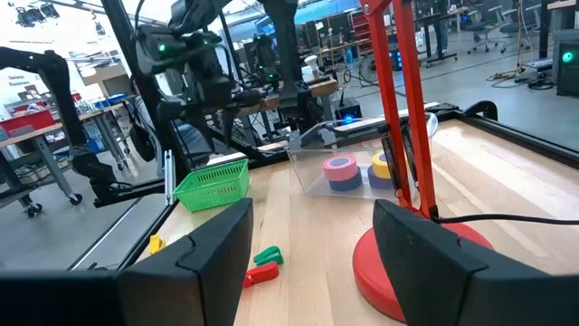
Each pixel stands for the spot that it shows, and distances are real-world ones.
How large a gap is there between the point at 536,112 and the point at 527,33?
1.995 m

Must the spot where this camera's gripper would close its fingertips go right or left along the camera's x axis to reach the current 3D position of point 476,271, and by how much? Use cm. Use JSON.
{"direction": "right", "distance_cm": 2.7}

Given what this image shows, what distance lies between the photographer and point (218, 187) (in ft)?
1.962

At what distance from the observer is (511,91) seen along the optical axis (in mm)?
3144

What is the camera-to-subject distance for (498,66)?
3933 millimetres

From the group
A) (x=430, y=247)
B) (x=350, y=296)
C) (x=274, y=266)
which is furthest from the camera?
(x=274, y=266)

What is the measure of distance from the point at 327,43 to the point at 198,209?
4.100 m

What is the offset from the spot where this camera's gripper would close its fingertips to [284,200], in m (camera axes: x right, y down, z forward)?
(-0.018, 0.056, 0.454)

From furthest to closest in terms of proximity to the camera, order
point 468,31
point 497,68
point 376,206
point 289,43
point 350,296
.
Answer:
point 468,31
point 497,68
point 289,43
point 350,296
point 376,206

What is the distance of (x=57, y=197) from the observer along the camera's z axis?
3943mm

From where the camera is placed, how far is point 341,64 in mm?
4443

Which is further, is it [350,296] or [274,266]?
[274,266]

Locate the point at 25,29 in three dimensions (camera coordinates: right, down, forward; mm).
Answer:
(-3714, -1870, 4117)

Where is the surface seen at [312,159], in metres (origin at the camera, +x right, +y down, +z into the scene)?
(0.043, -0.003, 0.515)

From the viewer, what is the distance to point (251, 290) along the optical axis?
0.364 metres

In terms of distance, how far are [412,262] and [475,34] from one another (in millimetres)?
6093

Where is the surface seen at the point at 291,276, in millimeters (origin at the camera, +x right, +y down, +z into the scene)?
(4, 144, 368)

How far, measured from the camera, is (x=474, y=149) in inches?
21.53

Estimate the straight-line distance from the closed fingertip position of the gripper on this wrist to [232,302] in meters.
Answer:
0.043

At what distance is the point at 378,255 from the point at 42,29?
5646mm

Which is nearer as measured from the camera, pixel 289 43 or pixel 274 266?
pixel 274 266

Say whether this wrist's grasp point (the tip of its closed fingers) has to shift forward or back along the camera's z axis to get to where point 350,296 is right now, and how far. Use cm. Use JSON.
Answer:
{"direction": "forward", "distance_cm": 20.8}

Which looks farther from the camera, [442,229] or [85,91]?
[85,91]

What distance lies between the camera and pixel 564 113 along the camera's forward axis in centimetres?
235.1

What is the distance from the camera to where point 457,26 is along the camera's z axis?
16.505ft

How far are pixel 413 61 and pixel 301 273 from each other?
0.274m

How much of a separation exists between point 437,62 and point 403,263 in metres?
5.598
